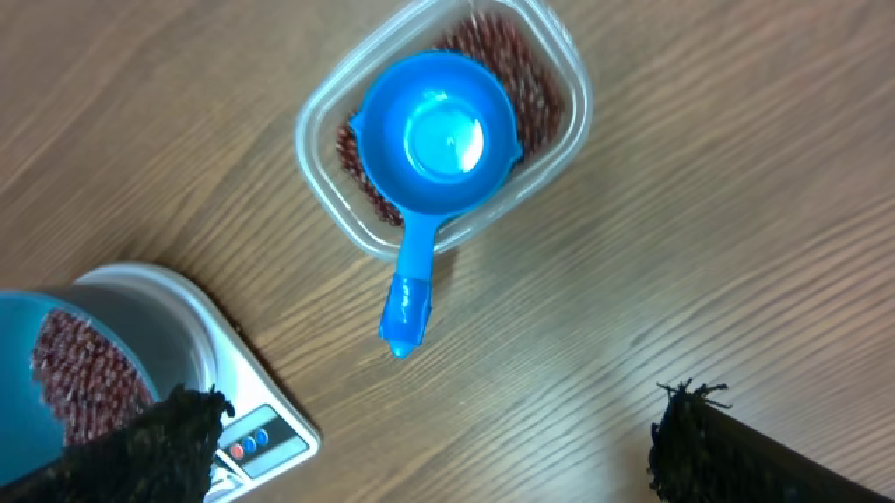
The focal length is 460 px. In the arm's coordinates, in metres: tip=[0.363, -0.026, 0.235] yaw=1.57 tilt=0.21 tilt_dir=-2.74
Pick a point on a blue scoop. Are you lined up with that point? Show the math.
Blue scoop: at (434, 123)
Going straight down, the gripper lands at: (469, 238)
Offset right in the image ≈ -0.023 m
Offset up in the image ≈ 0.065 m
Image right, in the arm's axes = (cos(yaw), sin(yaw)) = (cos(1.57), sin(1.57)) = (0.001, 1.000)
Image up, in the arm's axes = (-sin(yaw), cos(yaw)) = (-1.000, 0.001)
Move = offset right × image right + offset up × image up = -0.023 × (0.001, 1.000) + 0.065 × (-1.000, 0.001) = (-0.065, -0.023) m
New position = tip + move = (0.363, -0.026) + (-0.065, -0.023) = (0.298, -0.049) m
Length of the move = √((-0.065)² + (-0.023)²) = 0.069 m
Lined up (within 0.02 m)? 0.069 ≥ 0.02, so no
